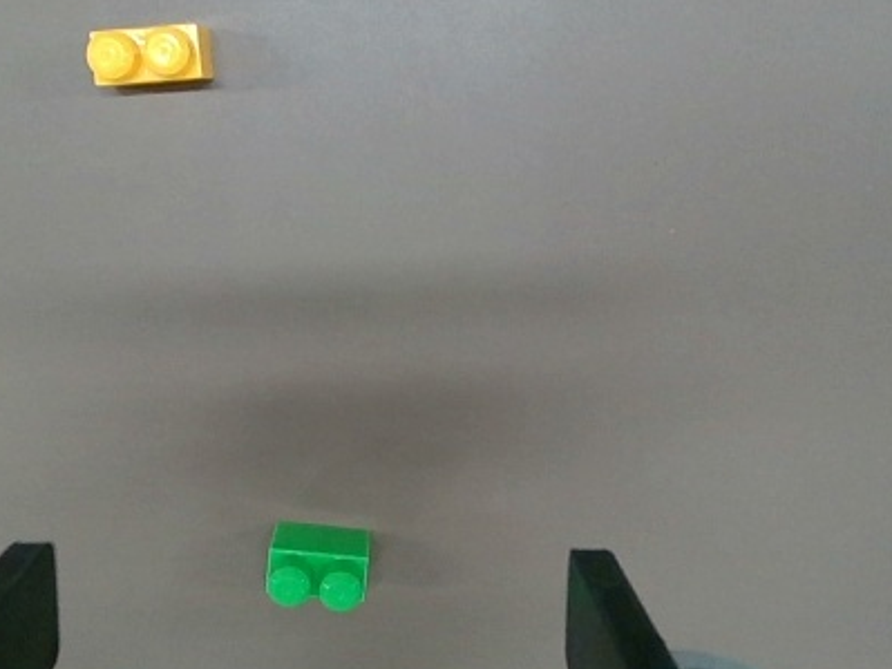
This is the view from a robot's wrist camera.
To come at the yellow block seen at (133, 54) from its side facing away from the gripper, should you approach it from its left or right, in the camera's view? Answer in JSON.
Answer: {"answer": "left"}
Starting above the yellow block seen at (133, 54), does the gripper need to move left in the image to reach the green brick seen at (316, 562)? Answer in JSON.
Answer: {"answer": "no"}
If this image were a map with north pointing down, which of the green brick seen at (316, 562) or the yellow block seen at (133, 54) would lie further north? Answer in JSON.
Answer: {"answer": "the green brick"}
